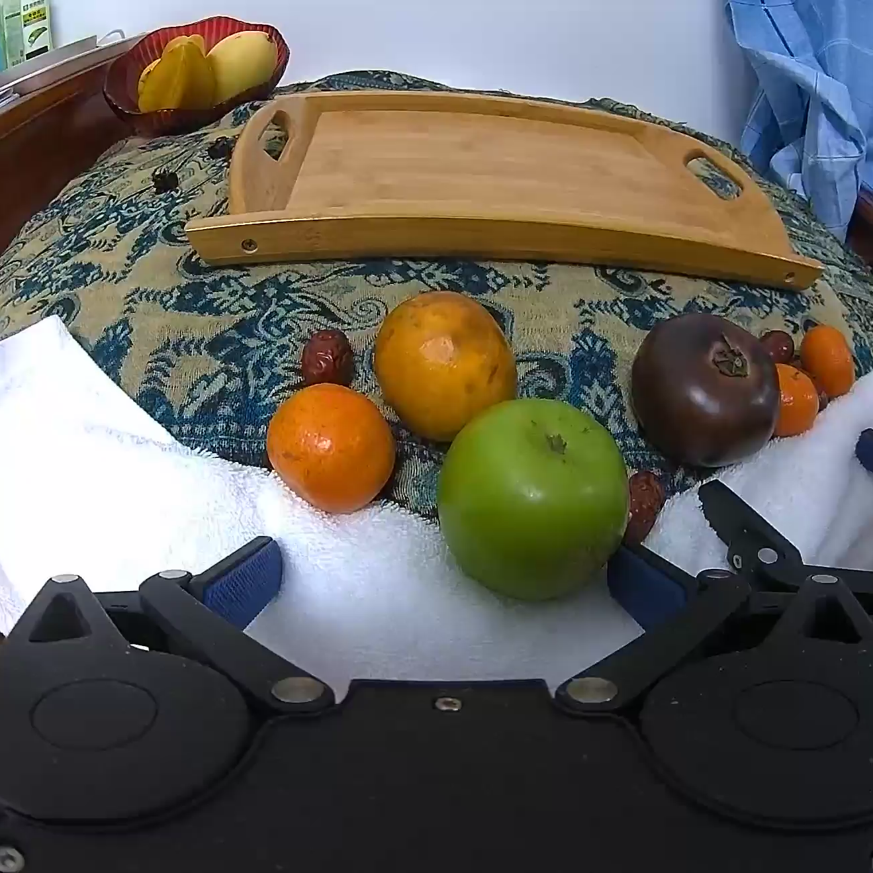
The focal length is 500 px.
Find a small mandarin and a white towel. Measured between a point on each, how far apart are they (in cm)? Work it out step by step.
Small mandarin: at (331, 447), depth ≈ 14.1 cm
White towel: at (81, 444), depth ≈ 15.0 cm
Gap in the image plane ≈ 10.3 cm
Depth gap = 15.0 - 14.1 = 0.9 cm
Distance = √(gap in the image plane² + depth gap²) = √(10.3² + 0.9²) = 10.3 cm
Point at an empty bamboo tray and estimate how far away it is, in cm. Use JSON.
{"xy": [484, 175], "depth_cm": 30.1}
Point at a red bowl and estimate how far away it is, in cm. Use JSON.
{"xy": [121, 101], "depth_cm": 37.0}
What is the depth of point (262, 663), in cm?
6.6
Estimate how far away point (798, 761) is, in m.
0.037
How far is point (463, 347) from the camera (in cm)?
15.5
